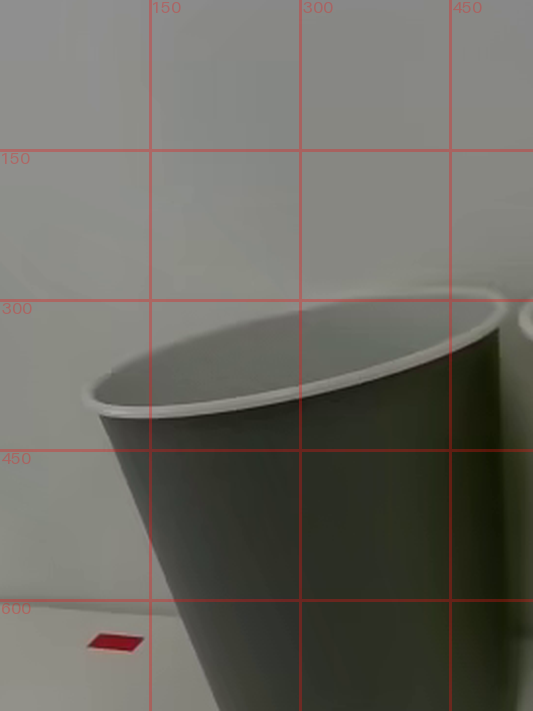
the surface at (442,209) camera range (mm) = 419
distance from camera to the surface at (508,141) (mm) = 395
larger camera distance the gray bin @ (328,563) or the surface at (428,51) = surface at (428,51)
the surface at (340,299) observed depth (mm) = 459
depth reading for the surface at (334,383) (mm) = 289
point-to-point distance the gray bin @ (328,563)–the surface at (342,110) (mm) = 247
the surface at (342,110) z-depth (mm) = 428
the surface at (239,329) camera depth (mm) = 462
